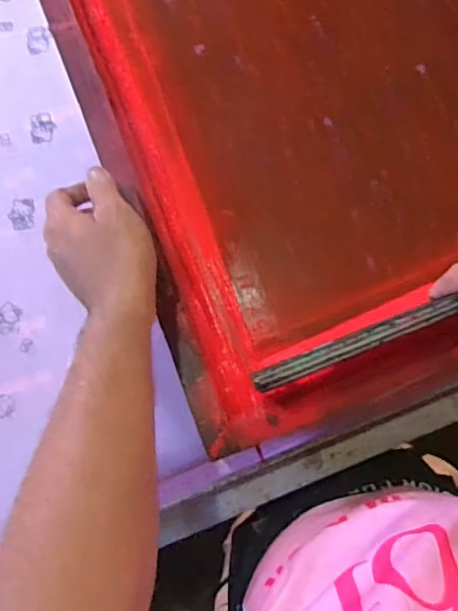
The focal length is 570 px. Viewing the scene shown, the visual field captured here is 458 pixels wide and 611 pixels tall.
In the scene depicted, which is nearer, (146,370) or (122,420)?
(122,420)

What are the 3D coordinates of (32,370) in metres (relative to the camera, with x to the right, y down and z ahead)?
(-0.191, 0.064, 0.573)

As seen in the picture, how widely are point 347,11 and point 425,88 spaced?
0.123 meters

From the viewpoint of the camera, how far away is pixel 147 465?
41.0cm

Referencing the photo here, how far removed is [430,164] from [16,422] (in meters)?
0.497

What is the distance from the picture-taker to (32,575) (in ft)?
1.051

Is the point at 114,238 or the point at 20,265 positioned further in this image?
the point at 20,265

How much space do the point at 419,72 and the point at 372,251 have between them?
8.34 inches

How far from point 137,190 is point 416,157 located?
0.964 ft

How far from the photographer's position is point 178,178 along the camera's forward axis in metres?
0.599

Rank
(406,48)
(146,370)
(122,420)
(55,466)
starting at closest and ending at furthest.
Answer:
(55,466), (122,420), (146,370), (406,48)

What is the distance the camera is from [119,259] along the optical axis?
447 millimetres

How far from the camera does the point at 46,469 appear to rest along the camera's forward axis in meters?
0.365

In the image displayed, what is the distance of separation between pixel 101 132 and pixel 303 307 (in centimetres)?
26.3

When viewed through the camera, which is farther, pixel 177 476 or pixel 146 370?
pixel 177 476

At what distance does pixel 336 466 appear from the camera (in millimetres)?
559

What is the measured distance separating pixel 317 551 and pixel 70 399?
0.199m

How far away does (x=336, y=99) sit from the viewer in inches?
23.85

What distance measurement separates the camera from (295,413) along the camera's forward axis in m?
0.518

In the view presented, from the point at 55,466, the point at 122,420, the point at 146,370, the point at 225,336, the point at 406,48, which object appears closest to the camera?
the point at 55,466

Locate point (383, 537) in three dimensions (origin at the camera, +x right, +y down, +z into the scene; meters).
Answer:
(0.102, 0.151, 0.368)

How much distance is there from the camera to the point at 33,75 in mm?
623

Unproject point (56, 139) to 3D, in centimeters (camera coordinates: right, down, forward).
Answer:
(-17.9, -17.5, 61.3)
